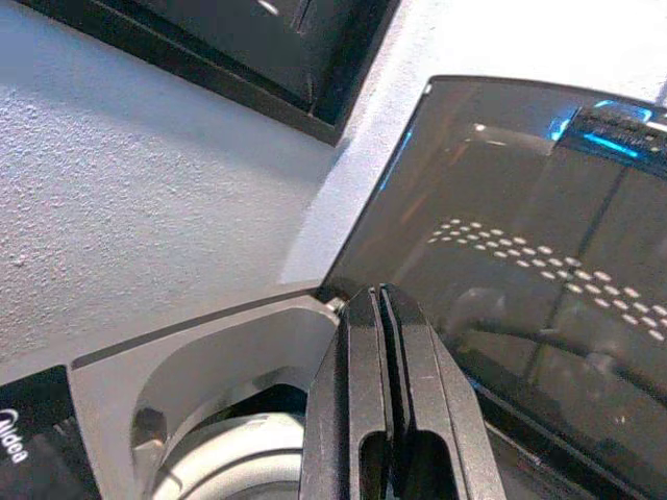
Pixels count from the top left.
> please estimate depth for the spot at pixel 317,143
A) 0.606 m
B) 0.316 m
A) 0.606 m
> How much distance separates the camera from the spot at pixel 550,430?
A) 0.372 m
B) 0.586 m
A) 0.372 m
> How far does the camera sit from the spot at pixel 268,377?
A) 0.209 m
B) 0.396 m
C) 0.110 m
B) 0.396 m
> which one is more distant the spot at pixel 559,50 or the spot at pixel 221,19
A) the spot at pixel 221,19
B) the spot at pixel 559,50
B) the spot at pixel 559,50
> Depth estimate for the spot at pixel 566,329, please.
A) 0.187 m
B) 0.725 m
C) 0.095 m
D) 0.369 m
D) 0.369 m
